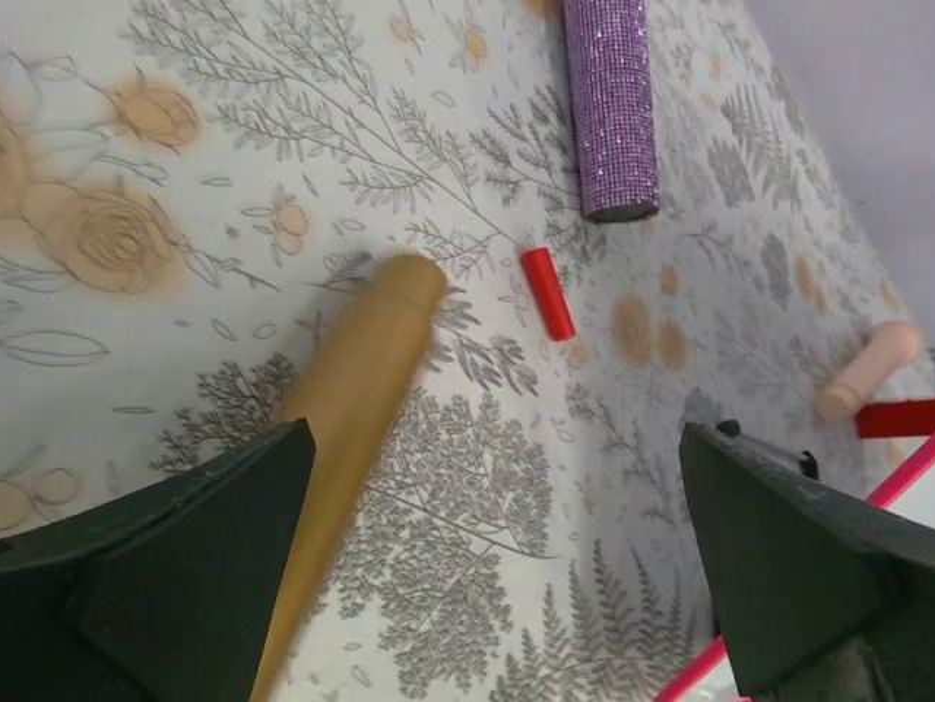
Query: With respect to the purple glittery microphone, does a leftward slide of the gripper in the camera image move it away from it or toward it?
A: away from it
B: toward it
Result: A
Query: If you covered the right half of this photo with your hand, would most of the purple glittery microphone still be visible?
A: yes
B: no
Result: B
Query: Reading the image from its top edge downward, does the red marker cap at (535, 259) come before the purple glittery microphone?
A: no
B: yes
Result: A
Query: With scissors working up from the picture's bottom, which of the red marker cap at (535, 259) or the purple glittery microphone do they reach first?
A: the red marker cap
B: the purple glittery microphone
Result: A
